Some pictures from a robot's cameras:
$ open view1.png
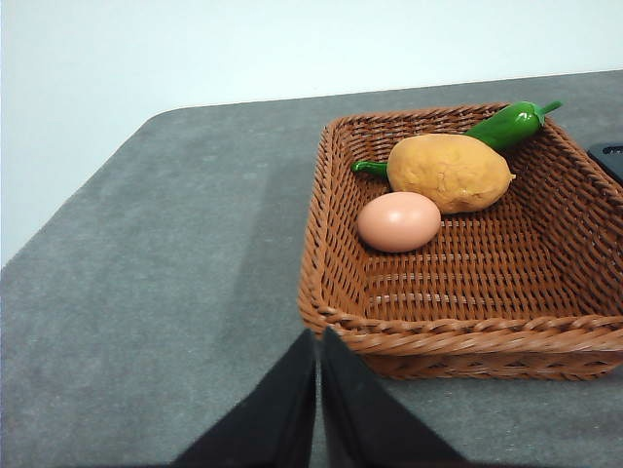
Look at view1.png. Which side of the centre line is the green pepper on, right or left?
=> right
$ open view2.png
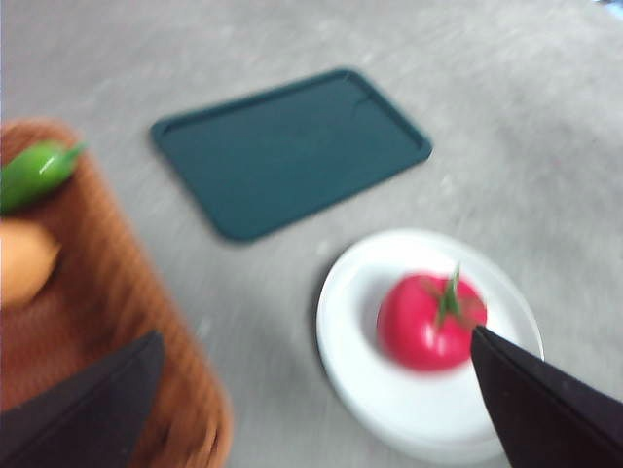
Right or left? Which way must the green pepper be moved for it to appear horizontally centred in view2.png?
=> right
